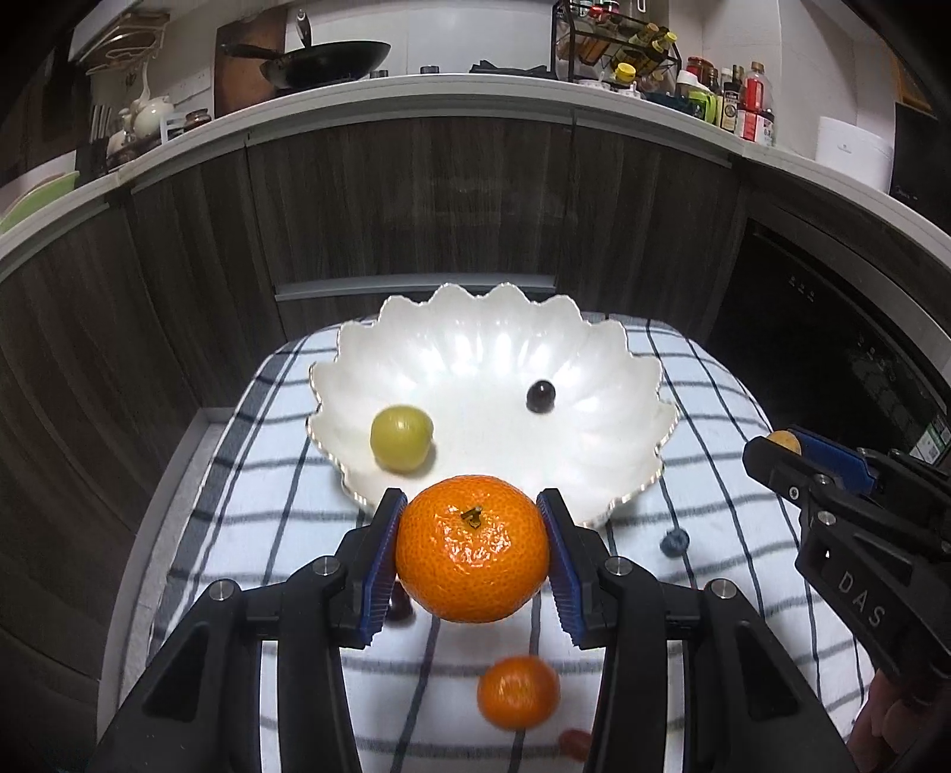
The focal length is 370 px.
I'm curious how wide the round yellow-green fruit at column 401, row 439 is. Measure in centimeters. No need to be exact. Approximately 4 centimeters
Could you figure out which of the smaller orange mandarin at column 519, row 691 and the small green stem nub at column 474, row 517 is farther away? The smaller orange mandarin
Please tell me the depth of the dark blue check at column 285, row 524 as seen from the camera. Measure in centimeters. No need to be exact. Approximately 24 centimeters
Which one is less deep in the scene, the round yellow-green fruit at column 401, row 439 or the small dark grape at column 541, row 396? The round yellow-green fruit
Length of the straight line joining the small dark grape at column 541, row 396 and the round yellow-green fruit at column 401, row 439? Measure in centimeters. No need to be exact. Approximately 13 centimeters
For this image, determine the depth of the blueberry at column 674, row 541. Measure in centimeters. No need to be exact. Approximately 22 centimeters
